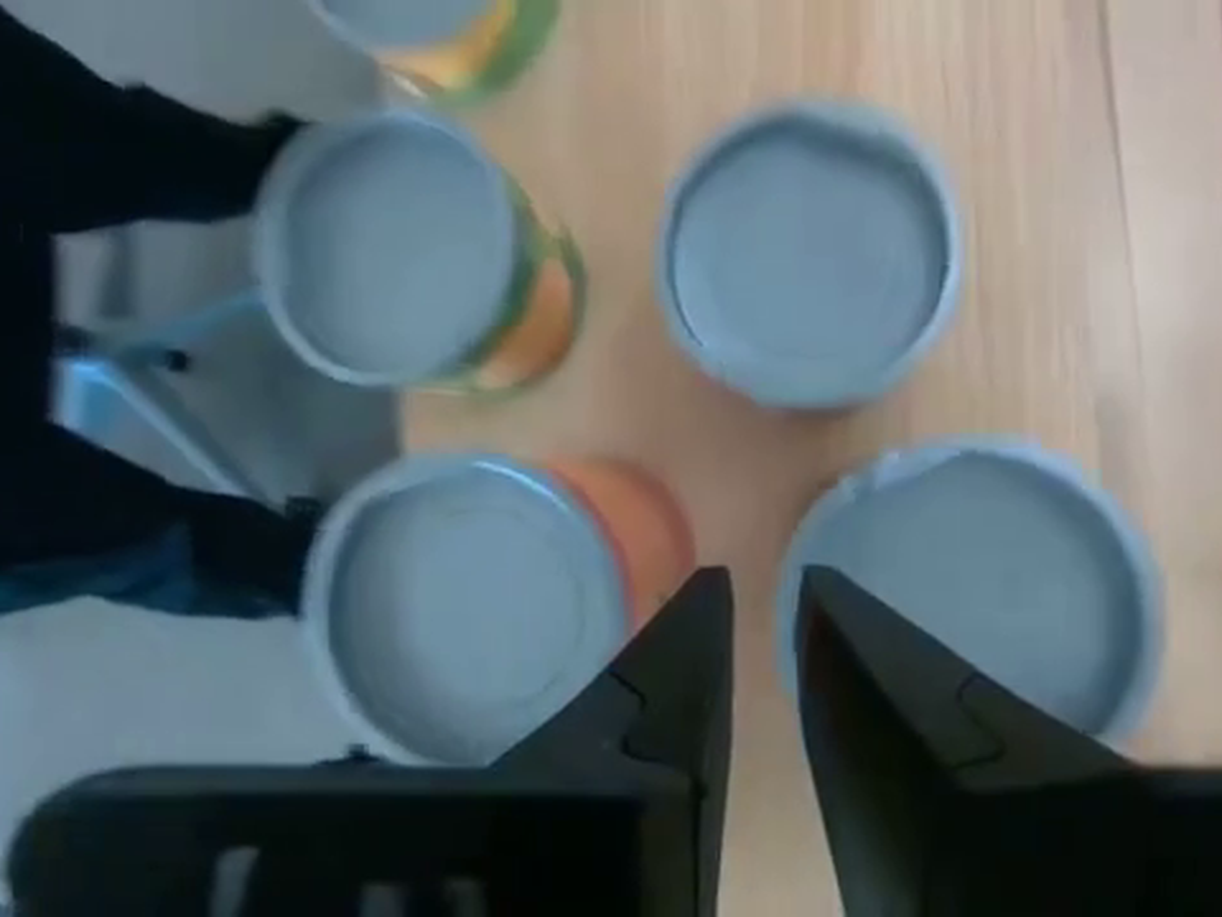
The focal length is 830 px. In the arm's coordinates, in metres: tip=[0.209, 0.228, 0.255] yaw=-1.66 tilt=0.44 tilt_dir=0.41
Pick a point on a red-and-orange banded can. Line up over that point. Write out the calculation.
Red-and-orange banded can: pixel (451, 47)
Where the gripper would land: (841, 517)
Offset right in the image: about -0.096 m
Offset up in the image: about 0.132 m
Image right, in the arm's axes = (cos(yaw), sin(yaw)) = (cos(-1.66), sin(-1.66)) = (-0.089, -0.996)
Image up, in the arm's axes = (-sin(yaw), cos(yaw)) = (0.996, -0.089)
Move = offset right * image right + offset up * image up = -0.096 * (-0.089, -0.996) + 0.132 * (0.996, -0.089) = (0.140, 0.084) m
Goal = tip + move = (0.209, 0.228) + (0.140, 0.084) = (0.349, 0.312) m
Distance to move = sqrt(0.140^2 + 0.084^2) = 0.163 m
Lined up to begin with (within 0.02 m)? 0.163 >= 0.02, so no
